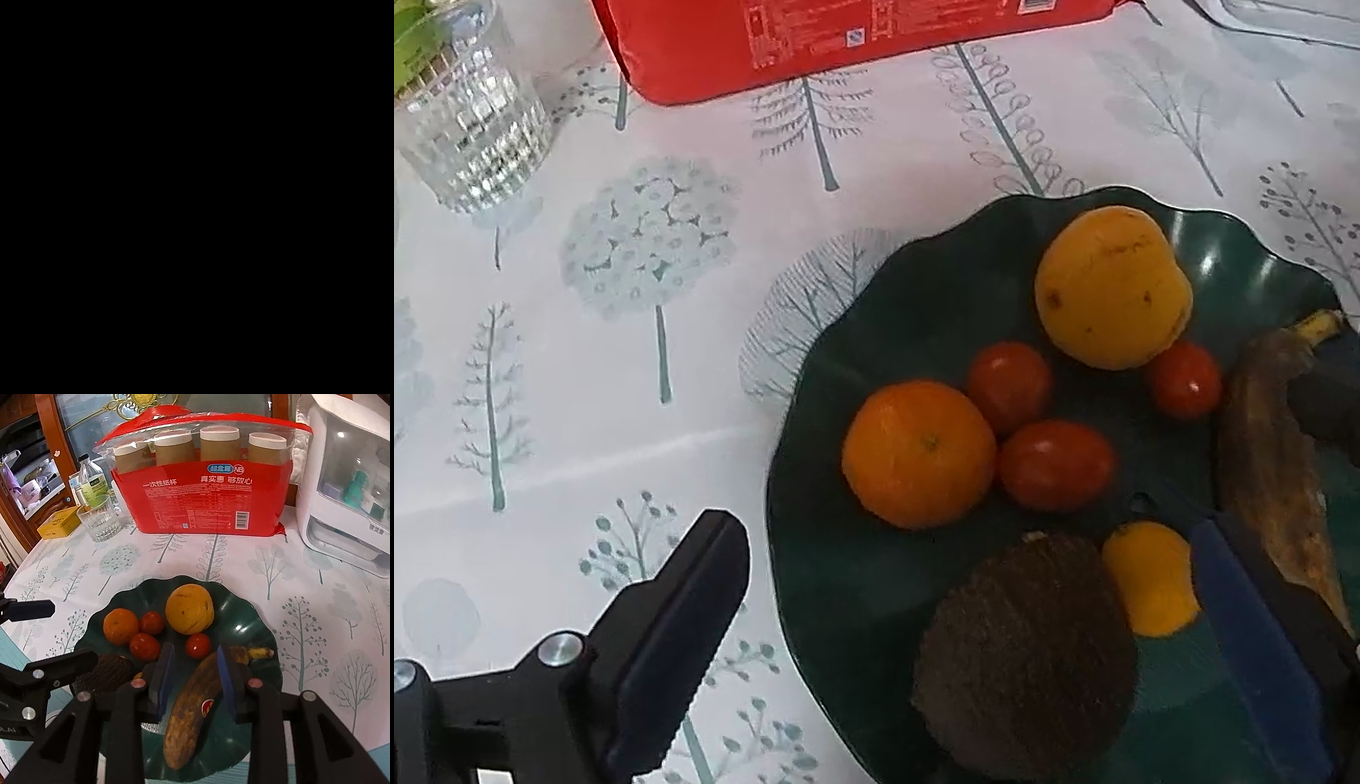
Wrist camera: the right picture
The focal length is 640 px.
closer one (the avocado at (1025, 655), pixel (1352, 606)): The avocado at (1025, 655).
closer one (pixel (1017, 85), pixel (713, 767)): Pixel (713, 767).
closer one (pixel (650, 652), the plate at (842, 583)): Pixel (650, 652).
closer one (pixel (1040, 90), pixel (709, 383)): Pixel (709, 383).
